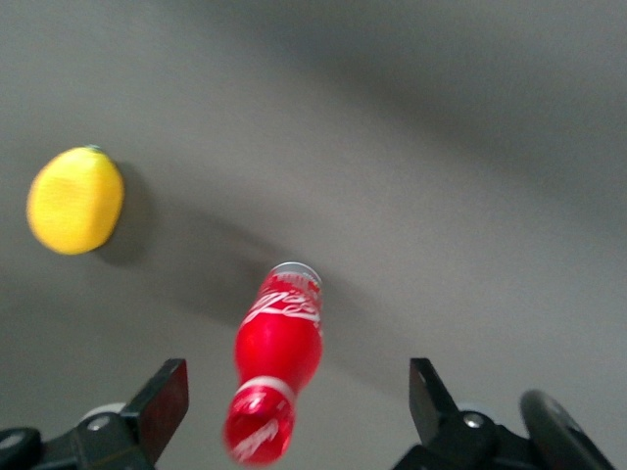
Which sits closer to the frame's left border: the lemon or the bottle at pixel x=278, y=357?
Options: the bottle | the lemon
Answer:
the lemon
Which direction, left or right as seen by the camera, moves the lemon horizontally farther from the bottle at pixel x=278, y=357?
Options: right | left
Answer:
left
